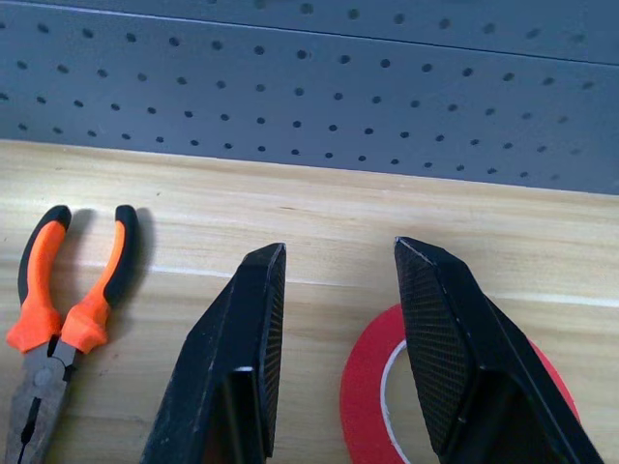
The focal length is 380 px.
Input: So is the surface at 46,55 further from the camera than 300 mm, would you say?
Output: No.
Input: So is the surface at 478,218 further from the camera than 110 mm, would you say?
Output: Yes.
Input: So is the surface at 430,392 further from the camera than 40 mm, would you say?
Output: Yes.
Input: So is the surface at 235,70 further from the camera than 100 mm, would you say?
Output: Yes.
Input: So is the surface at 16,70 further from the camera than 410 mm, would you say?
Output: No.
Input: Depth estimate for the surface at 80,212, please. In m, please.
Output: 0.247
